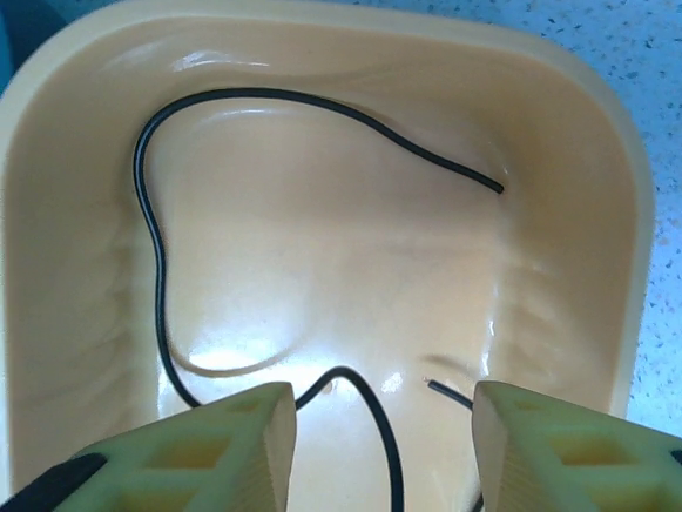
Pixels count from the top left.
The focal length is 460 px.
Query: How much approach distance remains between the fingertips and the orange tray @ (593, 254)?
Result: approximately 2.0 inches
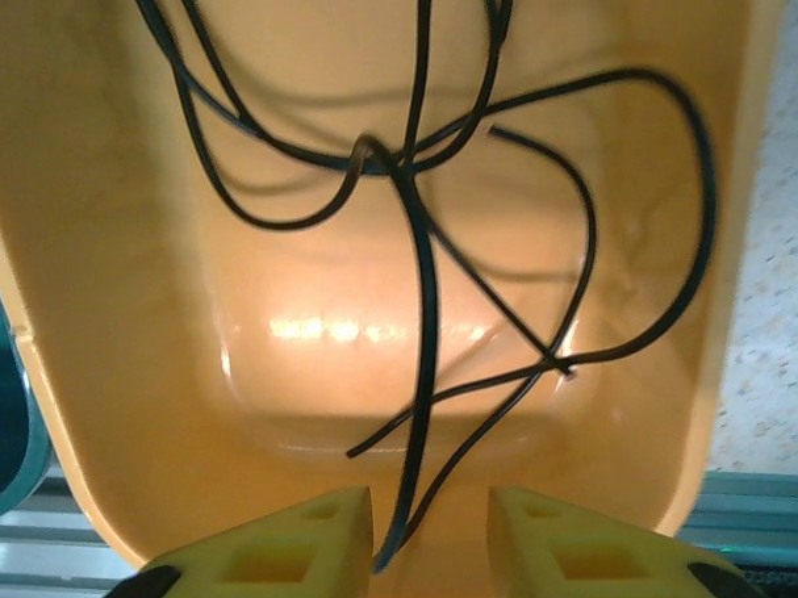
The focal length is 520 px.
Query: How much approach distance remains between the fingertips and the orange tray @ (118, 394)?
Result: approximately 2.0 inches
